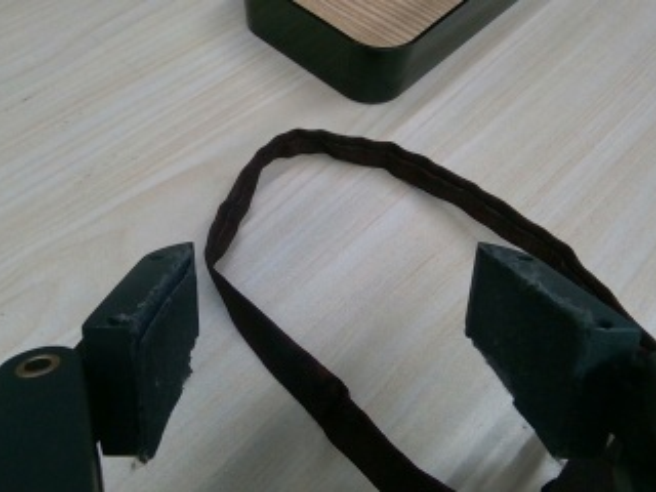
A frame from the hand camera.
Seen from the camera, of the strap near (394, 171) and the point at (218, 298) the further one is the strap near (394, 171).
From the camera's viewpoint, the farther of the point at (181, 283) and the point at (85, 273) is the point at (85, 273).
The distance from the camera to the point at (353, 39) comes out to 18.3 cm.
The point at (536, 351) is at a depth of 8.2 cm.
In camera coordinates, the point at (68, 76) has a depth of 20.3 cm.
